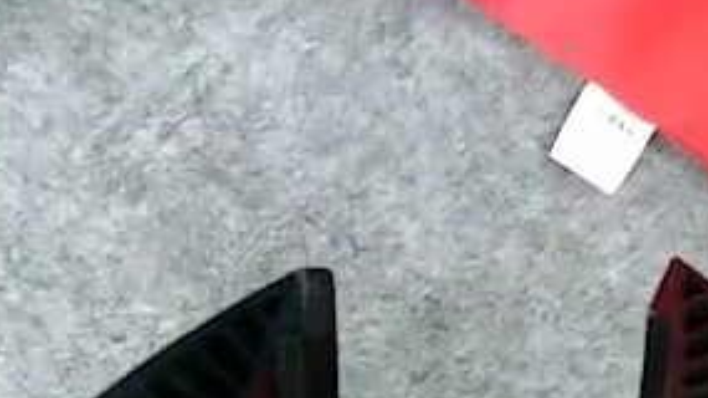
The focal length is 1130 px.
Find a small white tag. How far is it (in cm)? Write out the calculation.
Position in the image: (604, 140)
Opposite edges: (566, 116), (636, 163)
Span in the image = √((636 − 566)² + (163 − 116)²) = 84 px
Real span ≈ 1.7 cm
Distance = focal length × real span ÷ span in the image = 1130 × 1.7 ÷ 84 = 22.9 cm
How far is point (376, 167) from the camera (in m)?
0.226
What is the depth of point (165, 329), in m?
0.242
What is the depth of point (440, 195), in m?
0.228
